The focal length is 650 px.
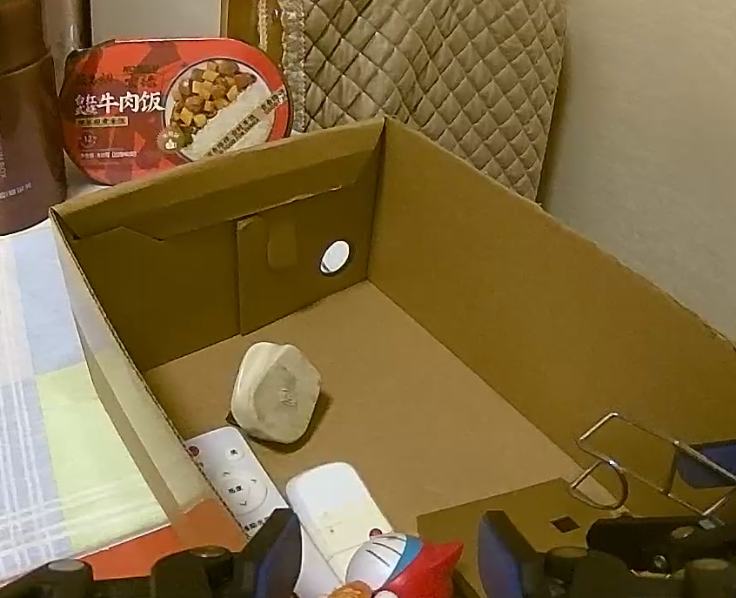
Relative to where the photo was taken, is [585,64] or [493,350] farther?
[585,64]

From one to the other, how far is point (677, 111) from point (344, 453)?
66.2 cm

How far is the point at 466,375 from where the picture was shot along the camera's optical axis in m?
0.41

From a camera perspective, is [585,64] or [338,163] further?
[585,64]

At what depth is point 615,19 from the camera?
78.2cm

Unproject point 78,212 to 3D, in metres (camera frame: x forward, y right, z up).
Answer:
(0.293, -0.140, 0.044)

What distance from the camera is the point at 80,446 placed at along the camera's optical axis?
33.4 cm

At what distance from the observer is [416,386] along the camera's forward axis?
0.40 meters

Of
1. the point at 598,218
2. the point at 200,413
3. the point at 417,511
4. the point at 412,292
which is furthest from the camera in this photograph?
the point at 598,218

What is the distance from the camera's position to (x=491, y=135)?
31.60 inches

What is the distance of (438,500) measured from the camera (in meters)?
0.33

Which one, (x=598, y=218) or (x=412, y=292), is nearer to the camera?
(x=412, y=292)

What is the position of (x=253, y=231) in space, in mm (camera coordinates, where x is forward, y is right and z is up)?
(370, -66, 39)

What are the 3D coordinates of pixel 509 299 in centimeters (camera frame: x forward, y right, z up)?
(36.2, 7.9, 0.1)

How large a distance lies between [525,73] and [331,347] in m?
0.53

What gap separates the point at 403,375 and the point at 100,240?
0.20 metres

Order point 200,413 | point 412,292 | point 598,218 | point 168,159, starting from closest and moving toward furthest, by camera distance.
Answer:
1. point 200,413
2. point 412,292
3. point 168,159
4. point 598,218

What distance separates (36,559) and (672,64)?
2.750 feet

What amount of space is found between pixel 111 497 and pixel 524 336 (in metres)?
0.24

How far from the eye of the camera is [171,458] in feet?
0.67

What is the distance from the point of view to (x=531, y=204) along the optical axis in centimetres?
32.5

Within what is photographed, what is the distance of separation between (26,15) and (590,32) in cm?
71.8

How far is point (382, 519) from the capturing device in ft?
0.98
